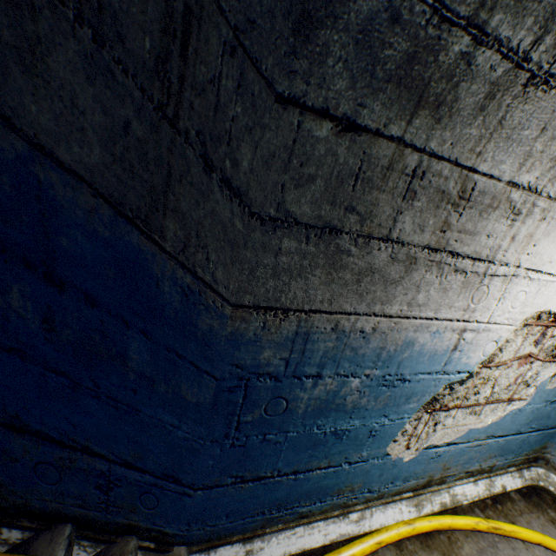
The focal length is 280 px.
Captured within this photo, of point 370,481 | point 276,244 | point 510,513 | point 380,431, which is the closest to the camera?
point 276,244

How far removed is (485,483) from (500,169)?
264cm

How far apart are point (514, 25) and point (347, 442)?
1.84 m

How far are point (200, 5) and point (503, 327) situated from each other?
1.99m

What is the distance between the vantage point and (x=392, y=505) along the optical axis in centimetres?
198

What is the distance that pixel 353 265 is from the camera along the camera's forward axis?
3.61 feet

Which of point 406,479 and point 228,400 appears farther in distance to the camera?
point 406,479

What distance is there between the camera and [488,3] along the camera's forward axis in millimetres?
756

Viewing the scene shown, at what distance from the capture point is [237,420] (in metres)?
1.23

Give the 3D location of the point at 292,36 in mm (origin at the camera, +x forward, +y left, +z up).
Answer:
(712, -37, 617)

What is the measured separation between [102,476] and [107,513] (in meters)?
0.24

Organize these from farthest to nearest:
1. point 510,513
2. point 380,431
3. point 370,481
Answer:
point 510,513 → point 370,481 → point 380,431

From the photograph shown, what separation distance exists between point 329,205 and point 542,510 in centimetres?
335

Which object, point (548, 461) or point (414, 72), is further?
point (548, 461)

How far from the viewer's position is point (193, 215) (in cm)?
84

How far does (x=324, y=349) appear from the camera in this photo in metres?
1.23

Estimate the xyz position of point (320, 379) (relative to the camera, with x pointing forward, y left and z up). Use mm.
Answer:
(1290, -196, -470)

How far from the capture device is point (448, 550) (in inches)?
75.0

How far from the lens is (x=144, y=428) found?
3.57 ft

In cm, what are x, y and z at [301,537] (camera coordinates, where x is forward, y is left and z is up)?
(169, -14, -158)

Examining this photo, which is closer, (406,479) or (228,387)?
(228,387)

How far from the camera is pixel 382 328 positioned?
4.24 ft

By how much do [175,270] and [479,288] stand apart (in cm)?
145
